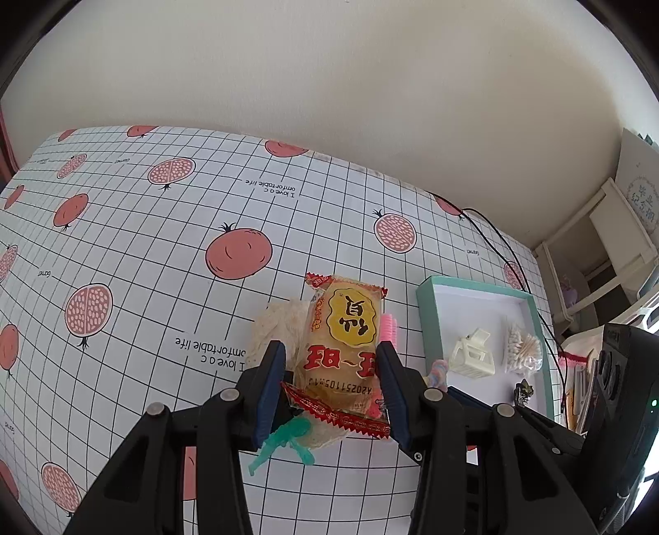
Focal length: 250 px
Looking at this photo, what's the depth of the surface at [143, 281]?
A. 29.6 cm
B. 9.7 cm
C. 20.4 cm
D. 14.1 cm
C.
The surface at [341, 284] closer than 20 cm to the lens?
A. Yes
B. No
A.
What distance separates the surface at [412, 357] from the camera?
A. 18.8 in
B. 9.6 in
B.
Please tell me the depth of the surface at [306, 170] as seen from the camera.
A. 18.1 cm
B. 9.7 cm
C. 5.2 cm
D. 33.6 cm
D.
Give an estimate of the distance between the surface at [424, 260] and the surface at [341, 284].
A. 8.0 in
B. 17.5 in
A.
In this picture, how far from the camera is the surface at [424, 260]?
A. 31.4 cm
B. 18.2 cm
A.
